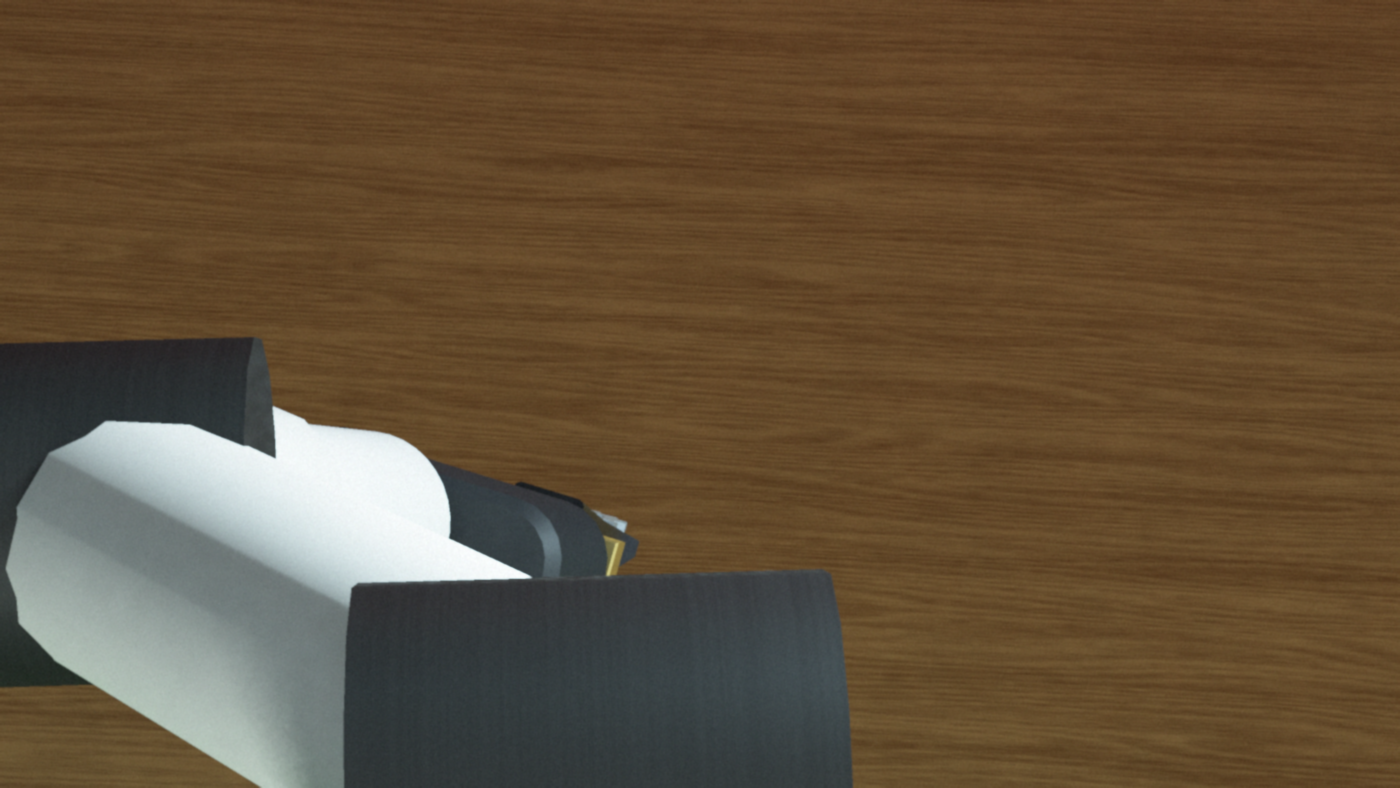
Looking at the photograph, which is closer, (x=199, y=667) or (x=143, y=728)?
(x=199, y=667)

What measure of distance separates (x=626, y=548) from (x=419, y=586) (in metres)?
0.37

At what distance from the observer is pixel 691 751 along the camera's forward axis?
40.5 cm

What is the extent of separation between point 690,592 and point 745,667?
1.8cm

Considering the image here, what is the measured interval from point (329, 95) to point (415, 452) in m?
1.63

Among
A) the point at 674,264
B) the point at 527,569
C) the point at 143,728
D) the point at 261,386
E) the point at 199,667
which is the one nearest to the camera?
the point at 199,667

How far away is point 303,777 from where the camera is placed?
45.3 cm

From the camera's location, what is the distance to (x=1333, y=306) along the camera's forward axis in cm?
214.9

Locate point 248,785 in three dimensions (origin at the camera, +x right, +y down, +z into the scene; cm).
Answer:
(-28.8, 24.9, 186.8)

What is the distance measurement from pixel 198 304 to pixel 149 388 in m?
1.62

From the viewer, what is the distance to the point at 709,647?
41.3cm

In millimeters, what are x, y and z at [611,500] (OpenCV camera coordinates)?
(-61, 73, 2020)

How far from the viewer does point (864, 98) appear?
7.471 ft

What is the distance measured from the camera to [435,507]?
2.174ft

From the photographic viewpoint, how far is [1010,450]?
6.745 ft

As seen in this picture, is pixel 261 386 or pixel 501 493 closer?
pixel 261 386

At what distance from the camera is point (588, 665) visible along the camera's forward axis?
0.41 metres

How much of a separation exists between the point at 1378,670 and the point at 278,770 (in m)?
1.58

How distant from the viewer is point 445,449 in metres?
2.05

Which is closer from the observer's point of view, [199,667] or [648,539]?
[199,667]

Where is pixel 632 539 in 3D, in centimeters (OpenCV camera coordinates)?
(-1.8, 4.0, 79.8)

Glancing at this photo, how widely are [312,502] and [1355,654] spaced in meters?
1.56

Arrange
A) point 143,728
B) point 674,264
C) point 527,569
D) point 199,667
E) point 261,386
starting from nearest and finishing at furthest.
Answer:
1. point 199,667
2. point 261,386
3. point 527,569
4. point 143,728
5. point 674,264
